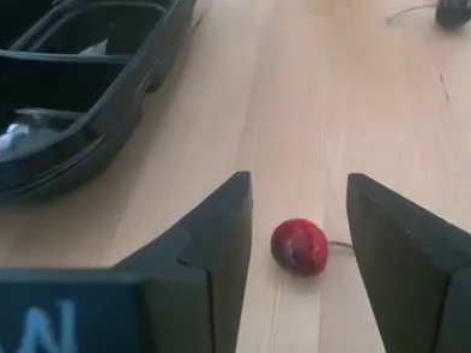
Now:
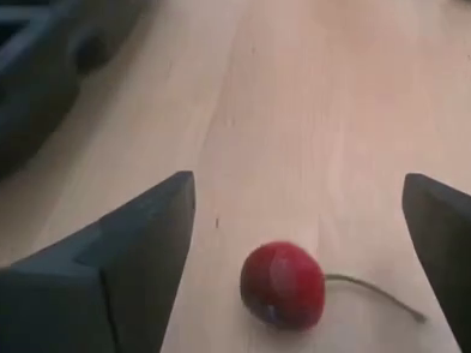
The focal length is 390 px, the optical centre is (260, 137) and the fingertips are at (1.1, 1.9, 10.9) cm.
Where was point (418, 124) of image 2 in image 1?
[401, 132]
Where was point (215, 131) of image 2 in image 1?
[246, 138]
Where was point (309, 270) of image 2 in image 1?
[318, 238]
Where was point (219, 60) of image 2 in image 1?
[247, 81]
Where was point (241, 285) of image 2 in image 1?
[271, 249]
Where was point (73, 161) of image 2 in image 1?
[141, 166]
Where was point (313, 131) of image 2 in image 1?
[320, 137]
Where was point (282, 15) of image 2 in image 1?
[295, 43]
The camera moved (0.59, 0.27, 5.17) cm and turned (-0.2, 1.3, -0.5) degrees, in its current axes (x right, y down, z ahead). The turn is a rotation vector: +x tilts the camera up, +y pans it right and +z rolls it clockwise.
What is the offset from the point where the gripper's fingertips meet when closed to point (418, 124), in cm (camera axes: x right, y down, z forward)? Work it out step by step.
In image 1: (401, 132)
Lens distortion: small
Corrected for the turn = (401, 132) rotated by (0.2, -1.3, 0.5) degrees = (391, 132)
Disparity in x = 391 − 418 = -27 px
Pixels from centre = 391 − 260 = 131 px
Depth = (focal length × move right − pixels from centre × move ahead) ÷ disparity = (390 × 0.59 − 131 × 5.17) ÷ (-27) = (230.1 − 677.27) ÷ (-27) = -447.17 ÷ (-27) = 16.6 cm
Right of the camera = (x − centre x) × depth ÷ focal length = (418 − 260) × 16.6 ÷ 390 = 6.7 cm
Down from the camera = (y − centre y) × depth ÷ focal length = (124 − 137) × 16.6 ÷ 390 = -0.6 cm
Offset = (right, down, depth) − fingertips = (6.7, -0.6, 16.6) − (1.1, 1.9, 10.9) = (5.6, -2.5, 5.7) cm
Between the fingers? no
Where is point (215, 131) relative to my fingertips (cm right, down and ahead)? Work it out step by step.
In image 1: (246, 138)
Lens distortion: small
Corrected for the turn = (246, 138) rotated by (0.2, -1.3, 0.5) degrees = (237, 136)
Disparity in x = 237 − 215 = 22 px
Pixels from centre = 237 − 260 = -23 px
Depth = (focal length × move right − pixels from centre × move ahead) ÷ disparity = (390 × 0.59 − (-23) × 5.17) ÷ 22 = (230.1 − (-118.91)) ÷ 22 = 349.01 ÷ 22 = 15.9 cm
Right of the camera = (x − centre x) × depth ÷ focal length = (215 − 260) × 15.9 ÷ 390 = -1.8 cm
Down from the camera = (y − centre y) × depth ÷ focal length = (131 − 137) × 15.9 ÷ 390 = -0.2 cm
Offset = (right, down, depth) − fingertips = (-1.8, -0.2, 15.9) − (1.1, 1.9, 10.9) = (-2.9, -2.1, 5.0) cm
Between the fingers? no
